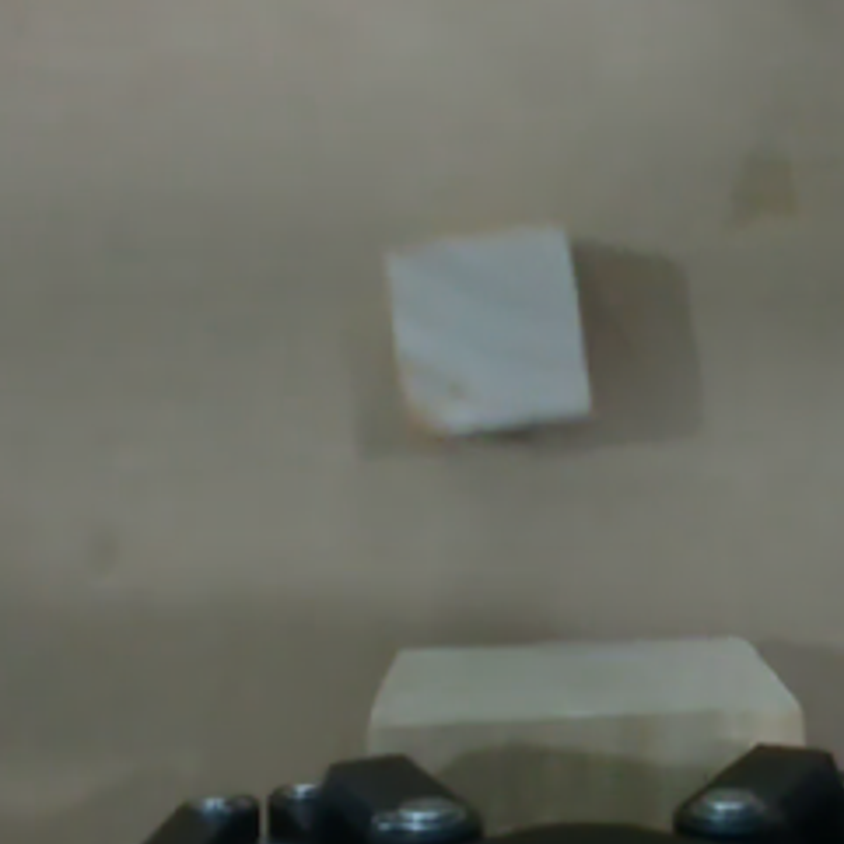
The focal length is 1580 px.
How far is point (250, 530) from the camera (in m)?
0.281
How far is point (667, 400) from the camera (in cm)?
28.3
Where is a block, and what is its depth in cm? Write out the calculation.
Pixel: (492, 348)
Opposite edges: (474, 235), (501, 429)
Span in the image = sqrt((501 - 474)**2 + (429 - 235)**2) = 196 px
Actual span ~ 3.1 cm
Distance = focal length * actual span / span in the image = 1580 * 3.1 / 196 = 25.0 cm
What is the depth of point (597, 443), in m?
0.283
